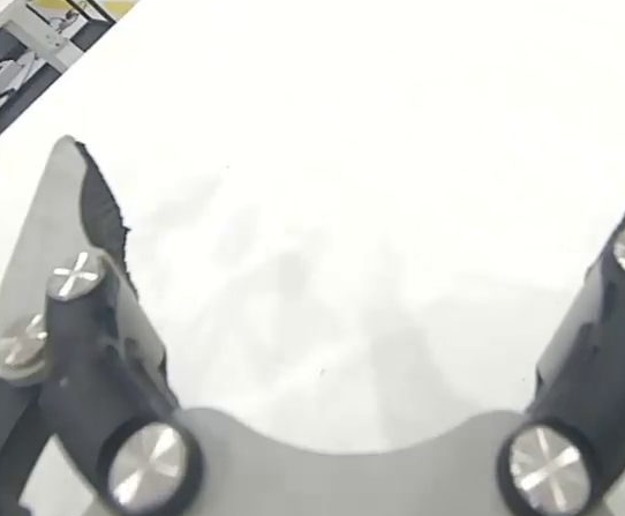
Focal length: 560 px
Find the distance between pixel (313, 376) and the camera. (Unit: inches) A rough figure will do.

8

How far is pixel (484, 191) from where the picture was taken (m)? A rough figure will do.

0.21

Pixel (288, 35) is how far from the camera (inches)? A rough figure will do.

13

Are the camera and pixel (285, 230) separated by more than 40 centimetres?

No

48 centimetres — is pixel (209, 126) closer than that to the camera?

Yes

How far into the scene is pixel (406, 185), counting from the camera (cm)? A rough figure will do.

23

